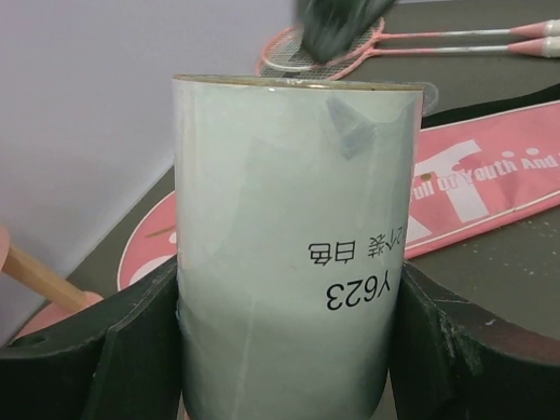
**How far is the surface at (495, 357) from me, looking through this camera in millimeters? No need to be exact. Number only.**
63

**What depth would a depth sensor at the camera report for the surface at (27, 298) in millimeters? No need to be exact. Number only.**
649

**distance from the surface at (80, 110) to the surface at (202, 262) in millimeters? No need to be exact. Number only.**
648

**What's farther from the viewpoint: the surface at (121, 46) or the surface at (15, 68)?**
surface at (121, 46)

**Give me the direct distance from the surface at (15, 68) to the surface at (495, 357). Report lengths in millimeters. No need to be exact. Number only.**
682

